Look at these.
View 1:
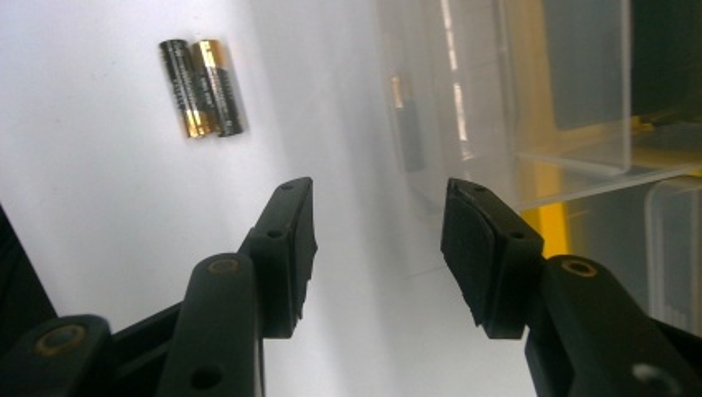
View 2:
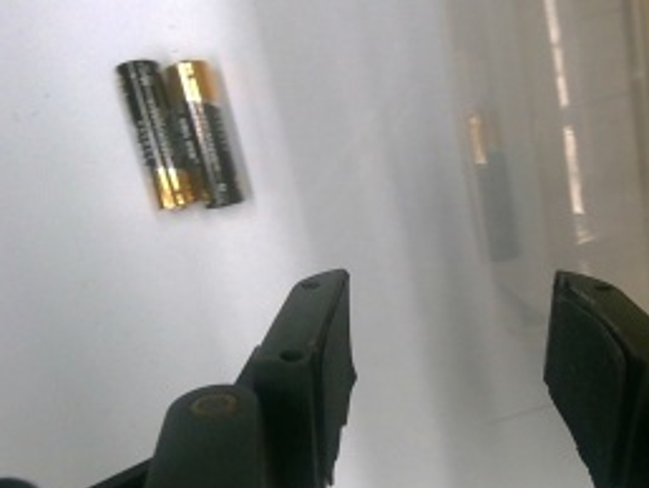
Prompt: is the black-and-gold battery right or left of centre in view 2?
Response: left

